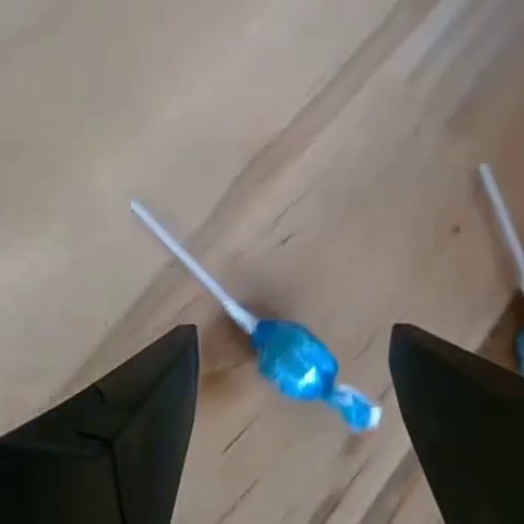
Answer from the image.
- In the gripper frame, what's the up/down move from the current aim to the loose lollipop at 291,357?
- 1.5 centimeters down
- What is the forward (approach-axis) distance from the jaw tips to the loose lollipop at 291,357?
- 1.8 centimeters
